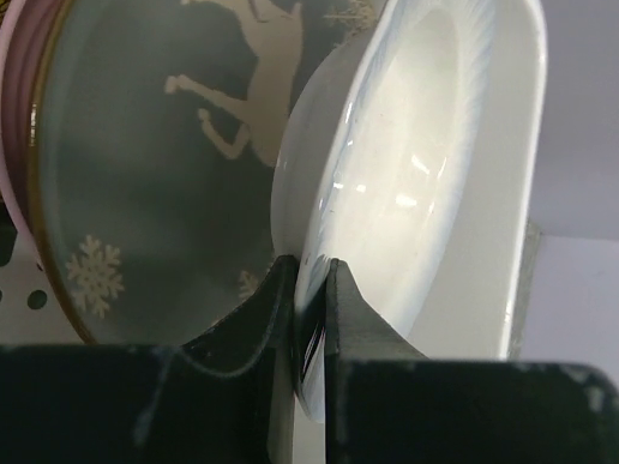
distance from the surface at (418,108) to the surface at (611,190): 550mm
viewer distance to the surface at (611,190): 616mm
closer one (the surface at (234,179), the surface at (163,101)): the surface at (163,101)
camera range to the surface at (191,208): 181mm
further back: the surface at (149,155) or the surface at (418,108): the surface at (418,108)
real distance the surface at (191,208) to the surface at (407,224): 104mm
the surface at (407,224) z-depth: 228mm
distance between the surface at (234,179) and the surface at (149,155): 41mm
